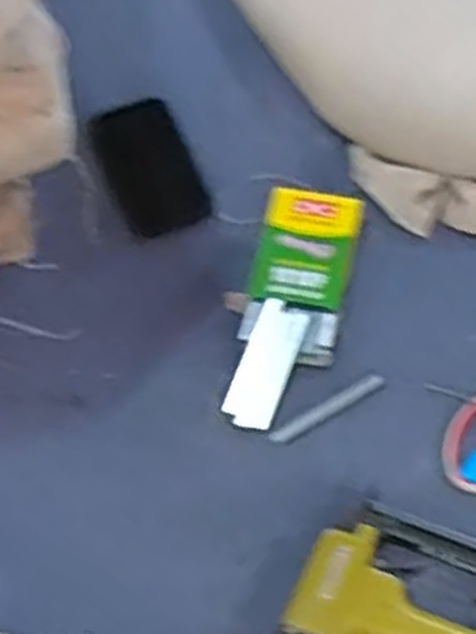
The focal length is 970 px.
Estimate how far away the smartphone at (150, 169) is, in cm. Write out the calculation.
Opposite edges: (117, 107), (177, 233)
True span across the view ≈ 13.0 cm
Apparent span = √((177 − 117)² + (233 − 107)²) = 140 px
Depth = focal length × true span / apparent span = 970 × 13.0 / 140 = 90.1 cm
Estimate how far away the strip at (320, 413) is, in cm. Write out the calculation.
Opposite edges: (272, 442), (383, 377)
True span across the view ≈ 10.4 cm
Apparent span = √((383 − 272)² + (442 − 377)²) = 129 px
Depth = focal length × true span / apparent span = 970 × 10.4 / 129 = 78.2 cm
